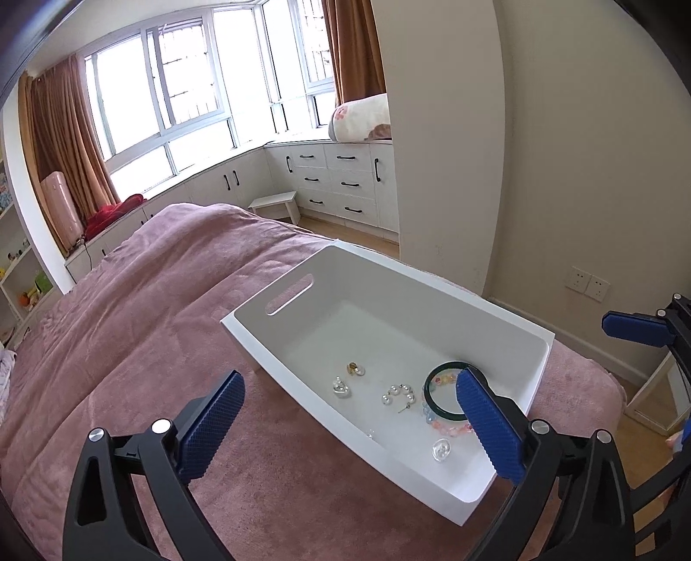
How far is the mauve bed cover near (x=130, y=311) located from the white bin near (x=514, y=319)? 70.7 cm
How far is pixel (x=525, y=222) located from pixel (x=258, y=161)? 190.2 cm
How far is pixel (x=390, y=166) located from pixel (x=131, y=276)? 119.3 cm
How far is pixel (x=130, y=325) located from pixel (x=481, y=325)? 64.4 cm
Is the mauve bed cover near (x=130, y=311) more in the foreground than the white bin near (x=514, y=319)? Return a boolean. False
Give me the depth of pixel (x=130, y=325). 43.5 cm
